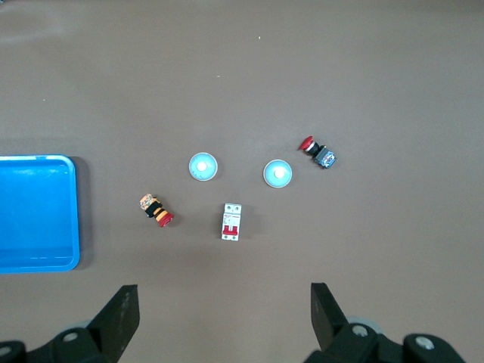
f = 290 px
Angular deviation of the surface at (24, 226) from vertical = 90 deg
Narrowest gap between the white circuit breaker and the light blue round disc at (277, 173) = 3.1 inches
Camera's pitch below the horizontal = 88 deg
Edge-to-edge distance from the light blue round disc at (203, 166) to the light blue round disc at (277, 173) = 4.1 inches
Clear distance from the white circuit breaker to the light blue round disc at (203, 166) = 2.5 inches
